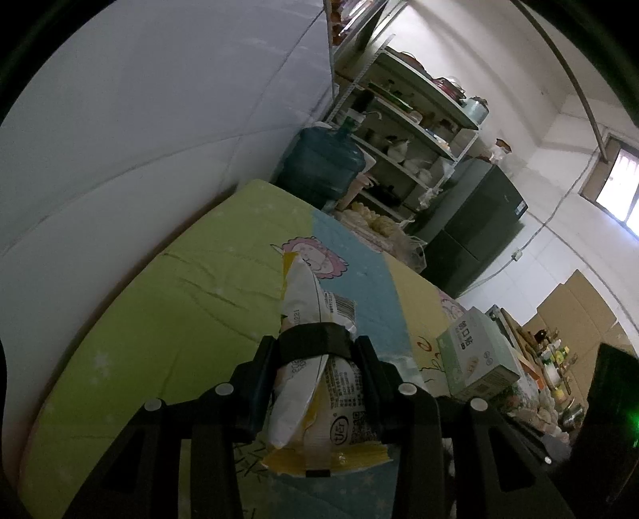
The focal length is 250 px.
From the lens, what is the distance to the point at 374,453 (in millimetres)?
80

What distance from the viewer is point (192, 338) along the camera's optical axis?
125 millimetres

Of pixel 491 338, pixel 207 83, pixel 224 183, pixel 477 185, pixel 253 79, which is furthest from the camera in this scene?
pixel 477 185

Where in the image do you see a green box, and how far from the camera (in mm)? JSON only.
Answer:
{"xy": [475, 351], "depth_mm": 210}

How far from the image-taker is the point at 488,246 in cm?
174.1

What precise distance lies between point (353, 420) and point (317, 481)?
0.187 feet

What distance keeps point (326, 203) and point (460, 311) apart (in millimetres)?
613

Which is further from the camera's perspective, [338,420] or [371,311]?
[371,311]

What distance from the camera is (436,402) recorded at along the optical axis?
2.67 inches

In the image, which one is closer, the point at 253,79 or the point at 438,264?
the point at 253,79

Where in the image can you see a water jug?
[319, 168]

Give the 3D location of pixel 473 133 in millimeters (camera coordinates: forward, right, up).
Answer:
(1381, 1229, 1141)

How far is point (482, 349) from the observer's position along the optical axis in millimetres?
203

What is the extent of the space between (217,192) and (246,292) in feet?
0.55

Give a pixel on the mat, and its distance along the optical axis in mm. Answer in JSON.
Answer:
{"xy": [159, 319], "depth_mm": 121}

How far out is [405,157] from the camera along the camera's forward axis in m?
1.72

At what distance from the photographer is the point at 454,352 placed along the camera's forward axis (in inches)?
9.32

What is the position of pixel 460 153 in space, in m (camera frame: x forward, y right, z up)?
(1.471, 1.103, 0.964)

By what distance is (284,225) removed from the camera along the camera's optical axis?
0.910ft

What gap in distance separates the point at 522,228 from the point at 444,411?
2459 millimetres
